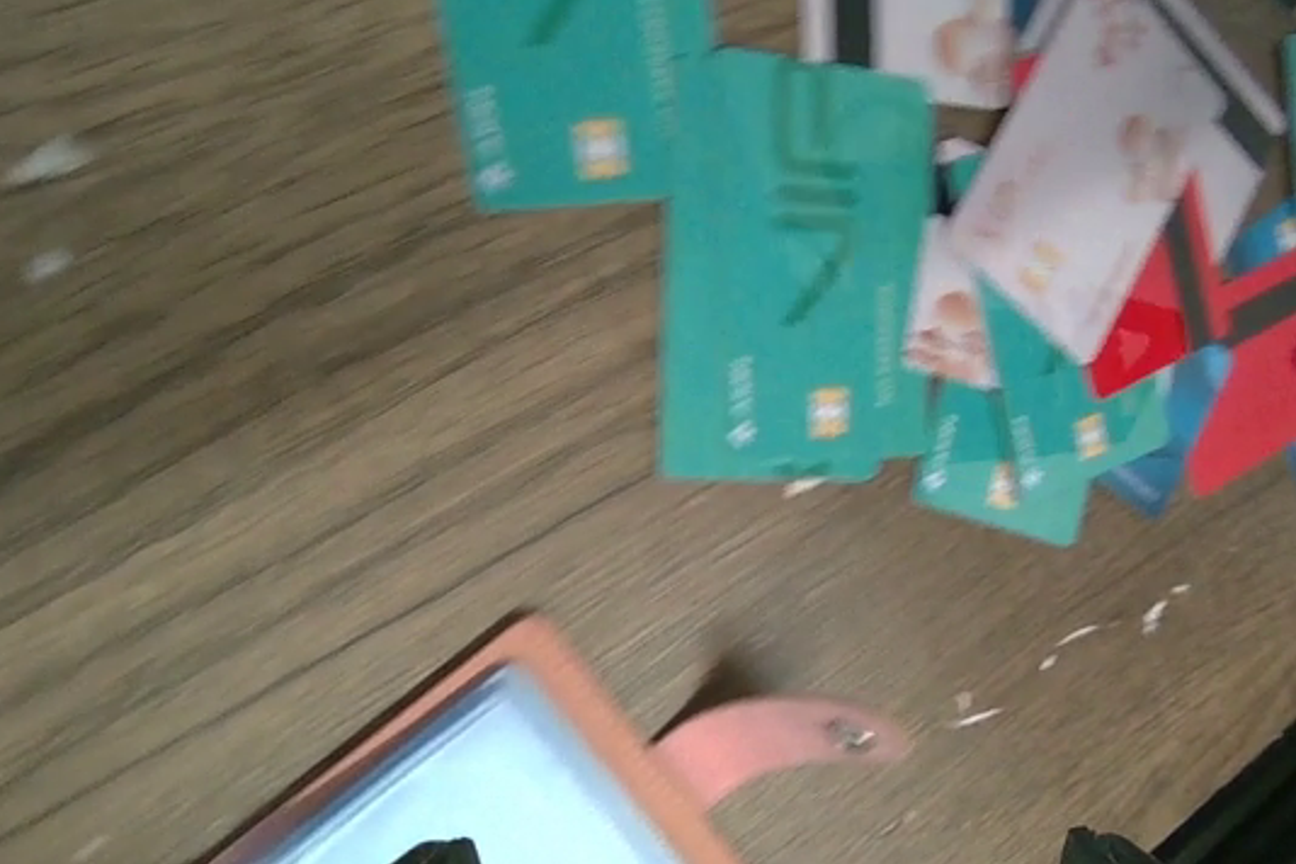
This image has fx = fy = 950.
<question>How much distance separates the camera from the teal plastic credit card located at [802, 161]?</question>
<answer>around 20.6 cm</answer>
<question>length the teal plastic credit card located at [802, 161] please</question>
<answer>around 8.9 cm</answer>
